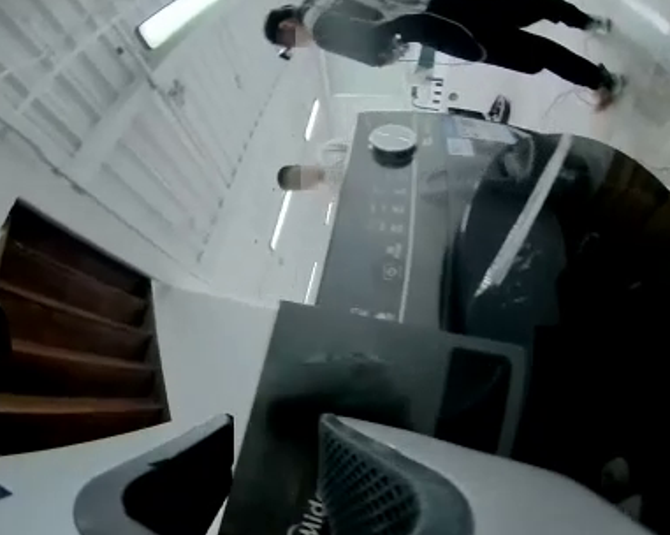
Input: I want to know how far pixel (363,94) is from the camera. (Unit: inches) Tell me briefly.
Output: From the lens, pixel (363,94) is about 228.1 in away.
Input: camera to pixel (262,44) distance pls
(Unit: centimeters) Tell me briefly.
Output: Pixel (262,44) sits 317.8 cm from the camera.
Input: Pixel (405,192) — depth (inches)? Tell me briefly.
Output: Pixel (405,192) sits 13.2 in from the camera.
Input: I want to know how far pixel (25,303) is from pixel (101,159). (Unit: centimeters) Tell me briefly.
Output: As the crow flies, pixel (25,303) to pixel (101,159) is 97.1 cm.
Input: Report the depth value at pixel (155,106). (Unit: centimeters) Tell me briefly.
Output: The z-distance from the camera to pixel (155,106) is 168.8 cm.
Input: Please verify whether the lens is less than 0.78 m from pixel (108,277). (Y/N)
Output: N
